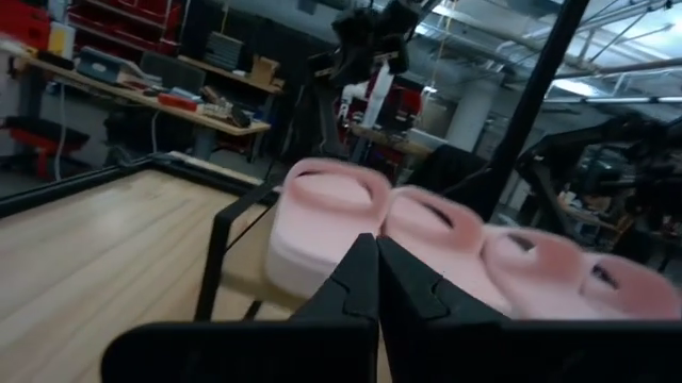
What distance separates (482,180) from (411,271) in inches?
29.36

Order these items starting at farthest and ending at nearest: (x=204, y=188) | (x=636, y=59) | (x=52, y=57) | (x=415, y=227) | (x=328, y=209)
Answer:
(x=636, y=59) > (x=52, y=57) > (x=204, y=188) > (x=415, y=227) > (x=328, y=209)

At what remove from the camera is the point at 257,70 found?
4.495 m

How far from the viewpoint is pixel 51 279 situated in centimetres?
36.1

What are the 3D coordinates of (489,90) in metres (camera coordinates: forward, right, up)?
(4.790, 2.042, 1.453)

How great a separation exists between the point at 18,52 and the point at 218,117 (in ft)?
3.741

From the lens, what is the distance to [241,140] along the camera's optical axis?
4628mm

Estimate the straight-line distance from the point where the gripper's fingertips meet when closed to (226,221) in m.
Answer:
0.127

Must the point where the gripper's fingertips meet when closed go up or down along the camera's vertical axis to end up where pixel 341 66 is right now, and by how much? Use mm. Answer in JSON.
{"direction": "up", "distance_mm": 237}

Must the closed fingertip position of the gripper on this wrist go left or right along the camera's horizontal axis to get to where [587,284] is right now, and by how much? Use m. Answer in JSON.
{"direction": "right", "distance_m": 0.211}

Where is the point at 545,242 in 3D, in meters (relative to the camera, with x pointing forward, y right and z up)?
(0.334, 0.197, -0.046)

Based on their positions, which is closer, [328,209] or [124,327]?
[328,209]

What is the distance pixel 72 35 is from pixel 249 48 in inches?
102.88

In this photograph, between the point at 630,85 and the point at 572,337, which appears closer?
the point at 572,337

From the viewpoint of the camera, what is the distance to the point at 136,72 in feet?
7.145

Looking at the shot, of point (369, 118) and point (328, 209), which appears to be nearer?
point (328, 209)

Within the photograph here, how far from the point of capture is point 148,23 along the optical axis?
12.609 feet

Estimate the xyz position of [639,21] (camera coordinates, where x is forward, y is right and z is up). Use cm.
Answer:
(412.3, 357.8, 209.1)

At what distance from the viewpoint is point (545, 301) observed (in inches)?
10.18

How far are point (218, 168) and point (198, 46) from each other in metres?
4.443

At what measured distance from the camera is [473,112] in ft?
15.953

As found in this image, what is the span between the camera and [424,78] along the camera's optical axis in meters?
4.852

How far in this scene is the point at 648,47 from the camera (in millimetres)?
4286

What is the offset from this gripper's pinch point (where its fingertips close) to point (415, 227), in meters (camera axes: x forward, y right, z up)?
(0.214, 0.057, -0.011)

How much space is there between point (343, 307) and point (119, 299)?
399 mm

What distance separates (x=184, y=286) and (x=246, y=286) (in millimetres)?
257

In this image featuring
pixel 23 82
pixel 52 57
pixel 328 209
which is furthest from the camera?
pixel 23 82
